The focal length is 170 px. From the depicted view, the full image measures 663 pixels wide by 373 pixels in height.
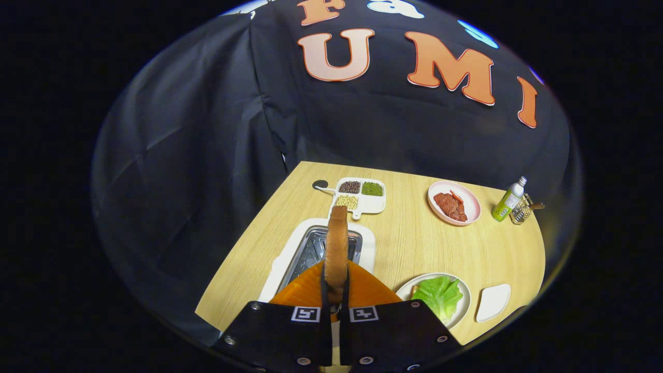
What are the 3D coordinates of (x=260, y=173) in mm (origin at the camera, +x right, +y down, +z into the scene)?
(-415, -127, 861)

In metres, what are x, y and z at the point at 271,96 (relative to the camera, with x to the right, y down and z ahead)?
(-0.328, -0.564, 0.678)

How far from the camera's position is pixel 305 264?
0.22m

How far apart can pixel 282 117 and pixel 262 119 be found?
10.7 centimetres

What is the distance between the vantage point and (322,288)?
0.09m

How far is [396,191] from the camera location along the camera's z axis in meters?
0.56

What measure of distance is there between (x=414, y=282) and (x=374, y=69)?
0.79 metres

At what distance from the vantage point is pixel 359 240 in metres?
0.23

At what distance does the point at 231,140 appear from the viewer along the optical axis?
0.64 metres

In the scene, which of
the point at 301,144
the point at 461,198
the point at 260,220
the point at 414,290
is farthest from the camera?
the point at 301,144

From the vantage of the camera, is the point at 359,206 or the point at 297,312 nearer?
the point at 297,312

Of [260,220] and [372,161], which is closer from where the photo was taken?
[260,220]

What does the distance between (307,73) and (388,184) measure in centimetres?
67.4

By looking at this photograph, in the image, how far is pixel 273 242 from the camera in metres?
0.40

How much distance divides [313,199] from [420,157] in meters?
0.51

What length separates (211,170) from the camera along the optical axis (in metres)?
0.59

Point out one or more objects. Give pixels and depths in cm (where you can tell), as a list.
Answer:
- bean tray (360, 196): 51.4 cm
- round white plate (463, 305)
- leafy greens (440, 295): 23.6 cm
- green bottle (509, 199)
- toaster (316, 248): 25.8 cm
- wooden table (409, 239): 40.1 cm

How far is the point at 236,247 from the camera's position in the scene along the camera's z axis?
37.8 cm
